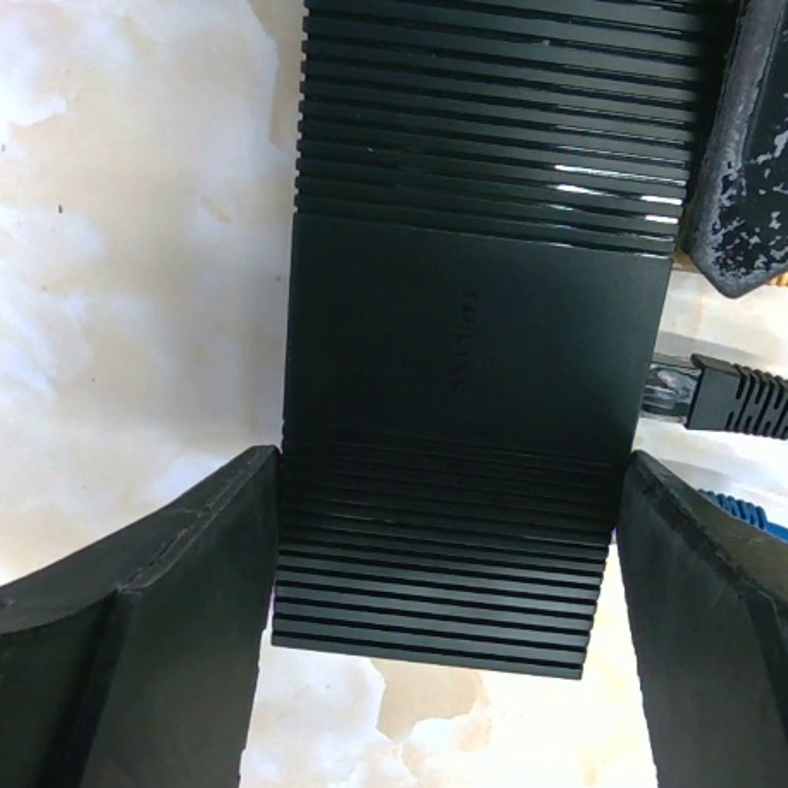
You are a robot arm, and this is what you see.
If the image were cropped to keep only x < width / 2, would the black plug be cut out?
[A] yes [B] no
[A]

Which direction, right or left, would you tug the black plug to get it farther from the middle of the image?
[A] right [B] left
[A]

